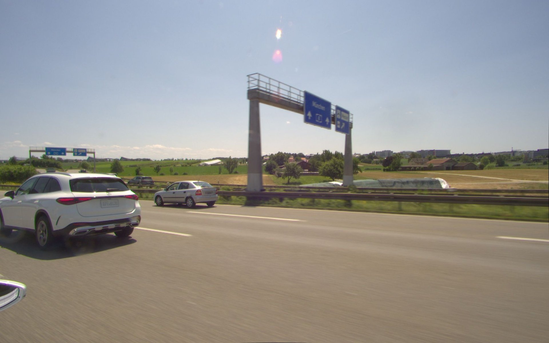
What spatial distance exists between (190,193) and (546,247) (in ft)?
44.8

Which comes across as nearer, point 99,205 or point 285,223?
point 99,205

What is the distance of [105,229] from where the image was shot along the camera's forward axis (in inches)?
201

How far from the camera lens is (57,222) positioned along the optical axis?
559 cm

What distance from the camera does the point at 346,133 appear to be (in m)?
30.4

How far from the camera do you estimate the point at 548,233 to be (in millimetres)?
7826

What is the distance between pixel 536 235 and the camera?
7.52 metres

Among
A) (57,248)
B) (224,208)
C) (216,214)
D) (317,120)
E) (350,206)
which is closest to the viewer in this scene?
(57,248)

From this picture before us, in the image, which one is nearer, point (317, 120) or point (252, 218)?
point (252, 218)

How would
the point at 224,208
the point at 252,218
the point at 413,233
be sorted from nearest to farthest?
the point at 413,233, the point at 252,218, the point at 224,208

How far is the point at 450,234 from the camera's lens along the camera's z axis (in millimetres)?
7694

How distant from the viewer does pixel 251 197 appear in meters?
17.3

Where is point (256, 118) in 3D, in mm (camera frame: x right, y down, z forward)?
(-1219, -3736, 18704)

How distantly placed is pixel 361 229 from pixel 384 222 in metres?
1.93

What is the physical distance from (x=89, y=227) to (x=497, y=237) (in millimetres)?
9496

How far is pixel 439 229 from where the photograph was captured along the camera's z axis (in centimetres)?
844

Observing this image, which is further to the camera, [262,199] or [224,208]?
[262,199]

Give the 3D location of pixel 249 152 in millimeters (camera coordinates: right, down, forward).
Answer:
(-1728, -1586, 19117)

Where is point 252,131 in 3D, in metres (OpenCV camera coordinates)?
(-1.49, -2.94, 18.89)

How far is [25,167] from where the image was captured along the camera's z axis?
68.4 meters

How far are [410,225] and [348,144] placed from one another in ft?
80.5

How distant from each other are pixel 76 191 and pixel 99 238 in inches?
46.6

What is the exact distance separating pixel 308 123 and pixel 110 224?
19.8m
